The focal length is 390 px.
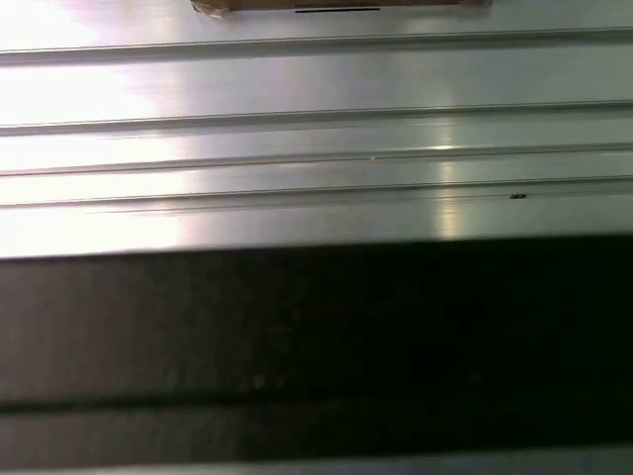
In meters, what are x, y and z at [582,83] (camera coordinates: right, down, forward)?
(0.141, -0.083, 0.204)

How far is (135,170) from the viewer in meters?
0.20

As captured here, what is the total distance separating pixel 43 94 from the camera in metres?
0.20

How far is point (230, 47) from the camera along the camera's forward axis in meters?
0.20

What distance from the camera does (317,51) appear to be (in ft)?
0.67

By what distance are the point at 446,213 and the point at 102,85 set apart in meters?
0.19

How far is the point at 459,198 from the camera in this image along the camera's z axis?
20.7 cm

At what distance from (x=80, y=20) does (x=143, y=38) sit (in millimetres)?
34

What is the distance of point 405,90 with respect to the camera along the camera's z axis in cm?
20.3

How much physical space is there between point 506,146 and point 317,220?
10.7 centimetres

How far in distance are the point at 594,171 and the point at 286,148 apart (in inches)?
6.50

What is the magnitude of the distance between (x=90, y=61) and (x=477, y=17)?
20.3cm

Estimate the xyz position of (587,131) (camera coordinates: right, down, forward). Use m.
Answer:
(0.145, -0.059, 0.207)

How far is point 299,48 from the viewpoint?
0.665 feet

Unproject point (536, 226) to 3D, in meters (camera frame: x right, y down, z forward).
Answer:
(0.114, -0.008, 0.200)

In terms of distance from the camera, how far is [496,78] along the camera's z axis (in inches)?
8.02

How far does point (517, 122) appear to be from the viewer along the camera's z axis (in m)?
0.20

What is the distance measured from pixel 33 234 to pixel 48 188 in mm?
25
